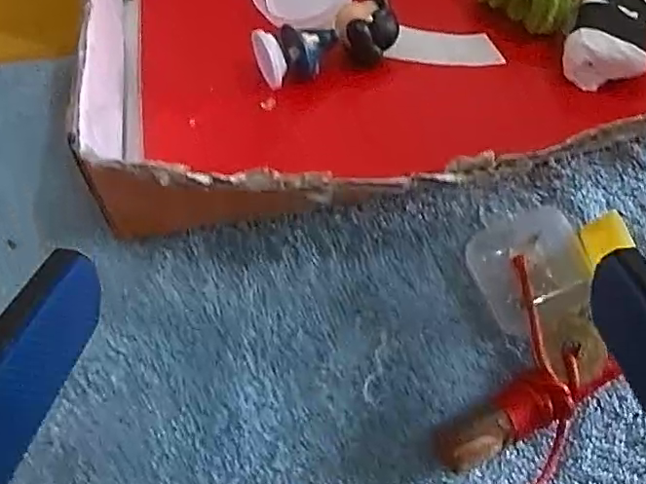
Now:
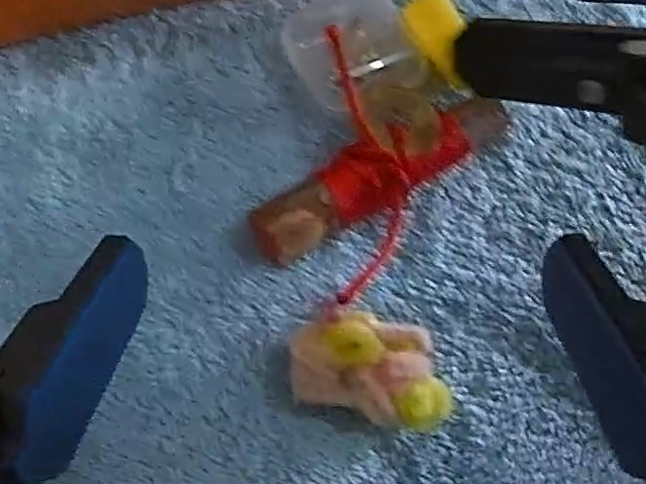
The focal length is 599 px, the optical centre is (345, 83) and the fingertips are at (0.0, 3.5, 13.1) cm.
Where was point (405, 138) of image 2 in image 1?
[576, 367]
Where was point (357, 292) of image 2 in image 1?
out of view
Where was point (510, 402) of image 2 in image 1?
out of view
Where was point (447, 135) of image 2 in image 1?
[608, 358]
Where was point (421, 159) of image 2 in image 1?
[586, 385]
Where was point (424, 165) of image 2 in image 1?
[587, 388]
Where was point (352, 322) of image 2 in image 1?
out of view
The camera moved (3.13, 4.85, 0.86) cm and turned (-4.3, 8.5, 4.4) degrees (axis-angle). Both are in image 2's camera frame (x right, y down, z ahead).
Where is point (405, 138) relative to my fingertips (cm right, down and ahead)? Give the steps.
Match in image 1: (576, 367)
Lens distortion: too large to triangulate
Depth ≈ 14.5 cm
Right of the camera = (x - centre x) * depth / focal length = (405 - 345) * 14.5 / 599 = 1.5 cm
Down from the camera = (y - centre y) * depth / focal length = (138 - 83) * 14.5 / 599 = 1.3 cm
From the fingertips = (right, down, depth) - fingertips = (1.5, 1.3, 14.5) - (0.0, 3.5, 13.1) = (1.5, -2.2, 1.4) cm
Between the fingers? no
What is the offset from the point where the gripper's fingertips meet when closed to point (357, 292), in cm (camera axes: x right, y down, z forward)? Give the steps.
Match in image 1: out of view, so can't triangulate
Depth ≈ 13.0 cm
Right of the camera ≈ 0.3 cm
Down from the camera ≈ 4.8 cm
From the fingertips = (right, down, depth) - fingertips = (0.3, 4.8, 13.0) - (0.0, 3.5, 13.1) = (0.3, 1.3, -0.1) cm
Between the fingers? maybe
